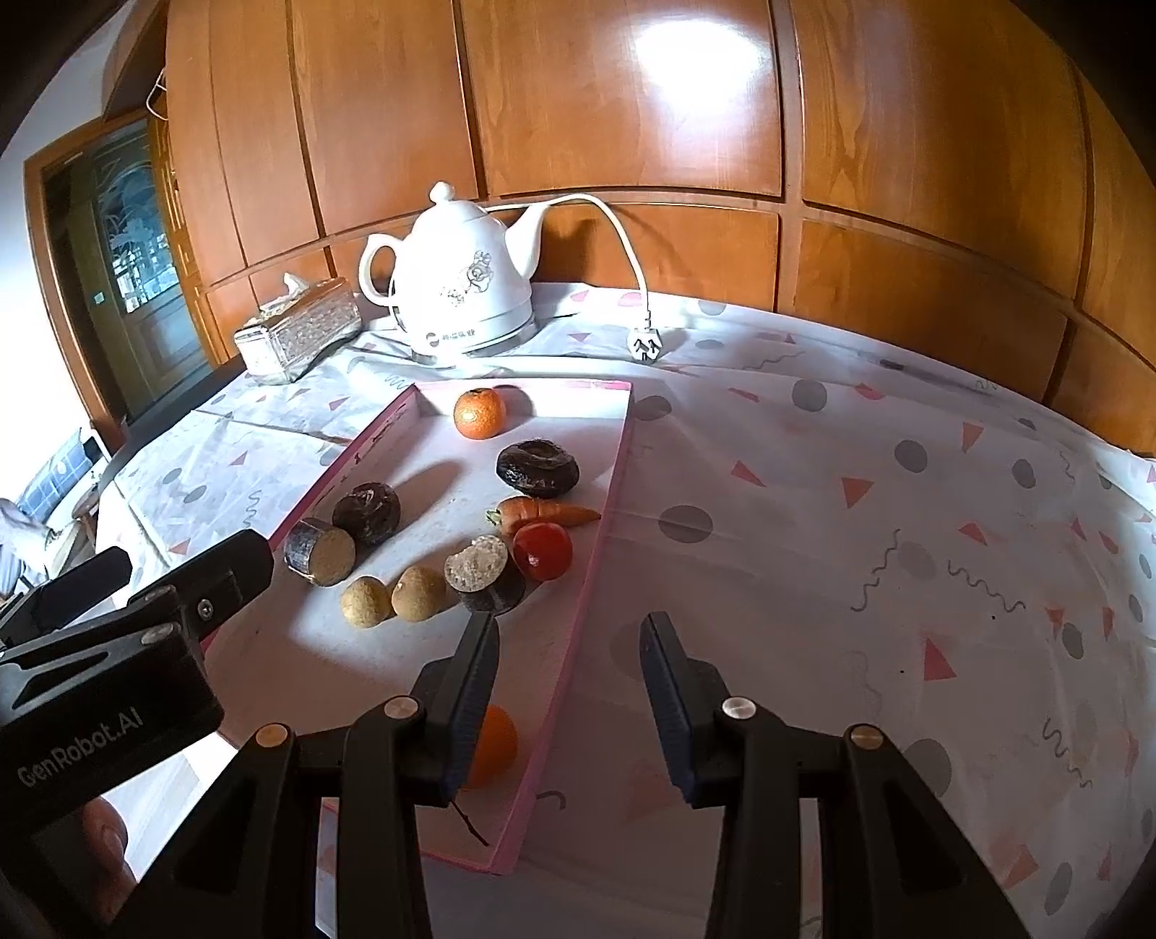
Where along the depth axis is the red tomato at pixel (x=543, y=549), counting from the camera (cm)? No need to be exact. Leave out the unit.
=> 21
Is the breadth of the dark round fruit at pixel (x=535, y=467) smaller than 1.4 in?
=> no
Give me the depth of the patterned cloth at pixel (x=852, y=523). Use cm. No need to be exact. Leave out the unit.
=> 23
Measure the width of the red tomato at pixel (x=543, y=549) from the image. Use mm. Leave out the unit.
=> 28
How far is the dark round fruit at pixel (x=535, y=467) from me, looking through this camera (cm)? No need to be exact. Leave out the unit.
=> 24
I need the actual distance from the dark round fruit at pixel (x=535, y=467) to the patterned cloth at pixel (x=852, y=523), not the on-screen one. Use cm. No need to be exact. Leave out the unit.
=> 20
